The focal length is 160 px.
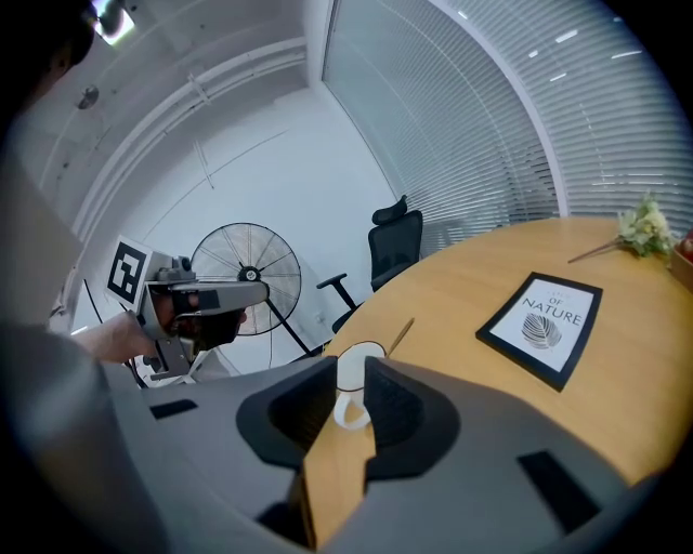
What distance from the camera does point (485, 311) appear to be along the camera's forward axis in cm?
24.7

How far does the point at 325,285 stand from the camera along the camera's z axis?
43.18 inches

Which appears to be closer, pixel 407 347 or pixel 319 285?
pixel 407 347

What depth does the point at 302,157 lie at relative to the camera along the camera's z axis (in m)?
1.204

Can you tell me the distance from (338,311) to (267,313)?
652 millimetres

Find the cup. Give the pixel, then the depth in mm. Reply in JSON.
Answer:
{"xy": [353, 376], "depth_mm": 184}

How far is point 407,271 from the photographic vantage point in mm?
591

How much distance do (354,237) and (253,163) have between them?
1.128 metres

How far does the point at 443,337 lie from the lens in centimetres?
25.9

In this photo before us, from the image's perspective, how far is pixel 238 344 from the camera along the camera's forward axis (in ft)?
4.638

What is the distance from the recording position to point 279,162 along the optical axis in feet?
3.896

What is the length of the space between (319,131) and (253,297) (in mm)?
1685

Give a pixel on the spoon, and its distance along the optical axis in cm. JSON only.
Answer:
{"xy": [401, 337], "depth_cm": 31.9}

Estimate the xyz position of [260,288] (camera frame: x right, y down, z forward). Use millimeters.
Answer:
(-94, 12, 162)

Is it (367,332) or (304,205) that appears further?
(304,205)

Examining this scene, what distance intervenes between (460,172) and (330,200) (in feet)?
3.228

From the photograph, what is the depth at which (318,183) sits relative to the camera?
4.146 feet

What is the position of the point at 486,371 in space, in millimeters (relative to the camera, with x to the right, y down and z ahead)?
(185, 127, 163)

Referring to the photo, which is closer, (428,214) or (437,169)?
(437,169)
